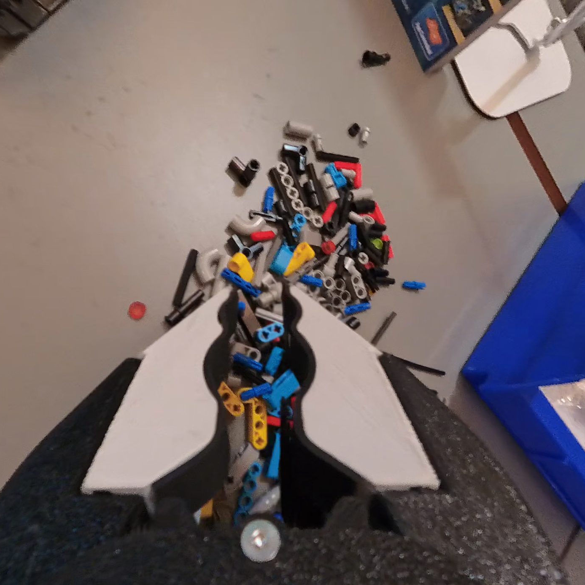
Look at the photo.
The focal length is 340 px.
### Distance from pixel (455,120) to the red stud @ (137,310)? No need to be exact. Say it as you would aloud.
two hundred eighty-six millimetres

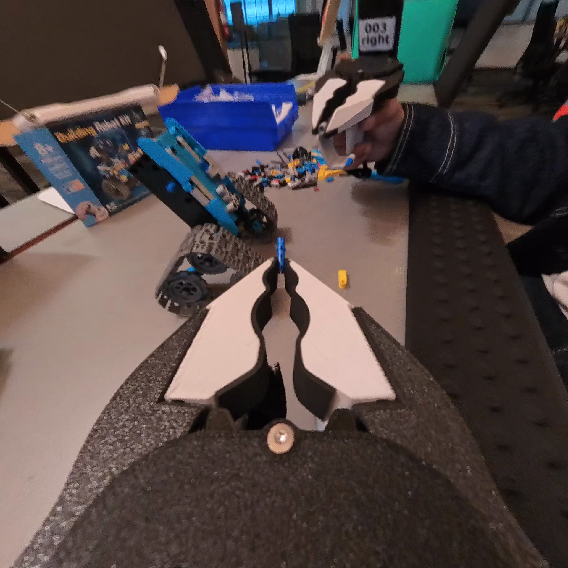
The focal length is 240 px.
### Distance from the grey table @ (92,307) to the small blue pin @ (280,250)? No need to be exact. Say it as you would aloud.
two hundred thirty-four millimetres

